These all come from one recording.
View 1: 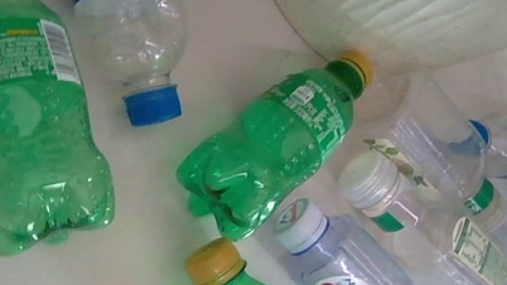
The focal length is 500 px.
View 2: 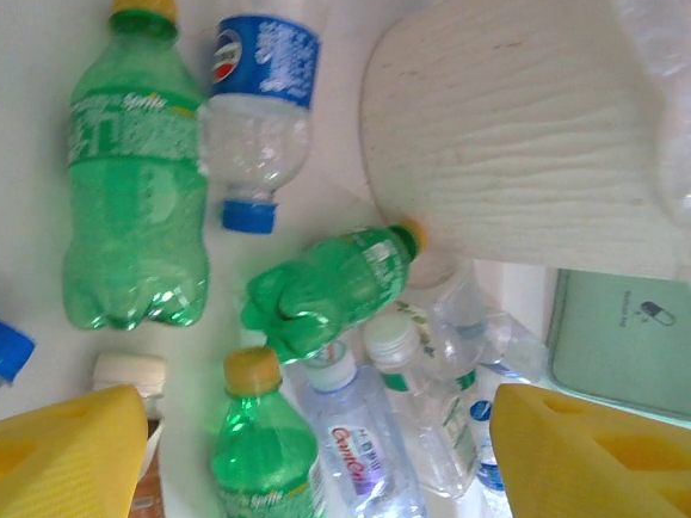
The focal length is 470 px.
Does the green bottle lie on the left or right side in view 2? left
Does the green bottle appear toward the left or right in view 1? left
